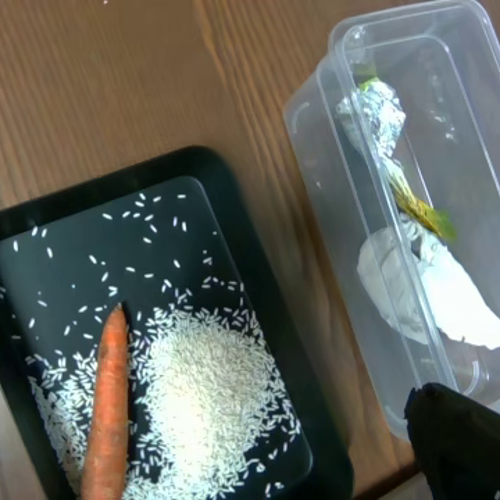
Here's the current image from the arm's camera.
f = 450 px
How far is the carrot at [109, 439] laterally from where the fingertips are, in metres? Left by 0.053 m.
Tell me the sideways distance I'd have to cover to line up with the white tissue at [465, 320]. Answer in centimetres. Right by 21.0 cm.
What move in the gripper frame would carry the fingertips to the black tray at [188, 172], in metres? Left by 0.003 m, down by 0.024 m and forward by 0.255 m.
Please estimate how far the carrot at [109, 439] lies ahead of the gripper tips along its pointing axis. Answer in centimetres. About 13.3 cm.
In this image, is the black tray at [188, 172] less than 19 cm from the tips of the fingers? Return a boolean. False
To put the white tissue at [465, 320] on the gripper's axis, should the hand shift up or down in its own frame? Down.
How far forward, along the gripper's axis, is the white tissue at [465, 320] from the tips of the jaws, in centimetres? About 21.5 cm.
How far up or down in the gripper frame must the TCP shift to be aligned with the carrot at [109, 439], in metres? Down by 0.162 m.
